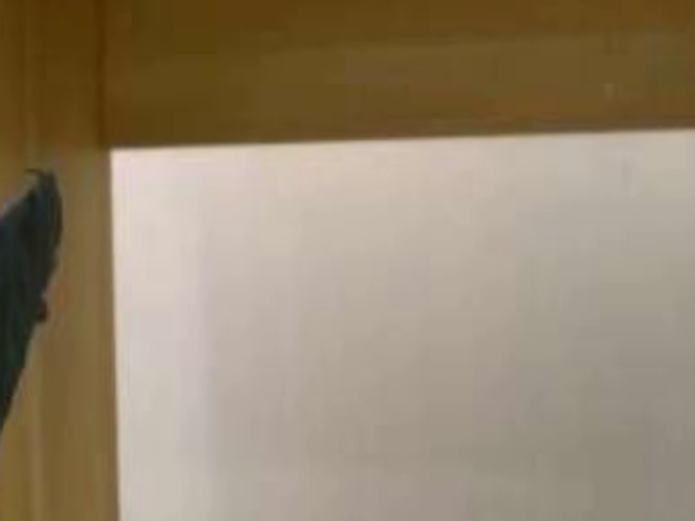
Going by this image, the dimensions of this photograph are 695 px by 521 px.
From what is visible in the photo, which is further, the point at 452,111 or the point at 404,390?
the point at 404,390

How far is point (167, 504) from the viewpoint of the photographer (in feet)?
3.962

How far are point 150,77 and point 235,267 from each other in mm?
329

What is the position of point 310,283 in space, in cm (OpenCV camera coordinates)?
(-5.0, 2.2, 114.6)

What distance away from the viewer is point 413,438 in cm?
113.0

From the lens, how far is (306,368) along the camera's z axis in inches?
45.44

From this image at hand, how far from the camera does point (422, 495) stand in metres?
1.132

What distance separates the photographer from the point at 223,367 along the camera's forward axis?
1177 mm

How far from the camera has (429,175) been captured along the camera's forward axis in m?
1.107

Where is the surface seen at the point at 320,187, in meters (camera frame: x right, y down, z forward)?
(-0.036, -0.073, 1.135)

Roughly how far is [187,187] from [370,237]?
0.836 ft

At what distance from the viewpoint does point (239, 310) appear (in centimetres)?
116.7

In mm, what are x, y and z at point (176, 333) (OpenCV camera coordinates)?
(-234, 74, 1187)

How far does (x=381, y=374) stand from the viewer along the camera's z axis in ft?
3.722

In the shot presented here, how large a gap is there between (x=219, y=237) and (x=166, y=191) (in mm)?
88

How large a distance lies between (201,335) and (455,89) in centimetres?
51.3

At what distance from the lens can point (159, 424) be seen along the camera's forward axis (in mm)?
1202

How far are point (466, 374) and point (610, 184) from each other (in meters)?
0.253

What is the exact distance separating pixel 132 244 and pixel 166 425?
193 mm
